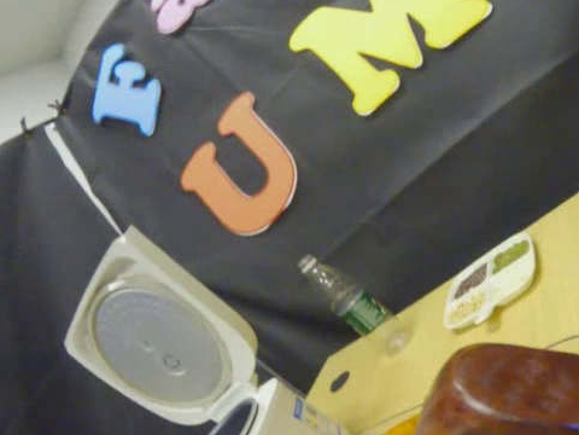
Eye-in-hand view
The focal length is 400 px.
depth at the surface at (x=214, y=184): 1.04 metres
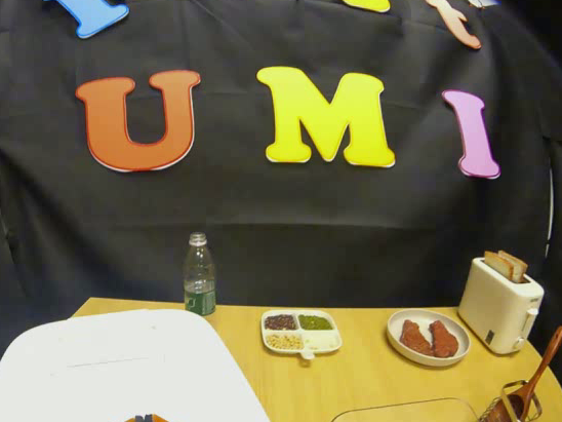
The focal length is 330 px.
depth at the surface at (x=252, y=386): 0.43 metres
